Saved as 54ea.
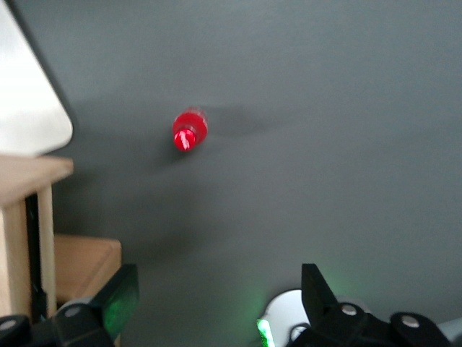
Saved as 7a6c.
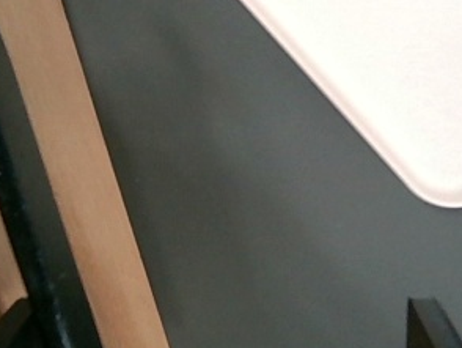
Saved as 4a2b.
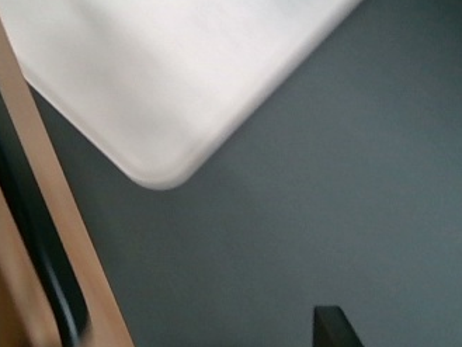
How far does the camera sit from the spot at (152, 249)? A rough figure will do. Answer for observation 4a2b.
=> Around 46 cm
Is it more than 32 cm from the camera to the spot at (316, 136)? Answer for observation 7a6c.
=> Yes
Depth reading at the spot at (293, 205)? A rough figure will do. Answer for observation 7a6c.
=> Around 42 cm
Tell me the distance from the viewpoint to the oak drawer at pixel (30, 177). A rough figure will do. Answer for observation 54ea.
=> Around 33 cm
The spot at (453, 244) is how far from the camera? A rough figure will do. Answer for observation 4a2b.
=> Around 44 cm
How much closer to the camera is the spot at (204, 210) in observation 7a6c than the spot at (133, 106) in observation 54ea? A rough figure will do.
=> 7 cm
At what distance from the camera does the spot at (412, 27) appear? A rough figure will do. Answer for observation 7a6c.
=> Around 36 cm
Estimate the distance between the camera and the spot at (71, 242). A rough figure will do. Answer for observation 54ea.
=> Around 57 cm
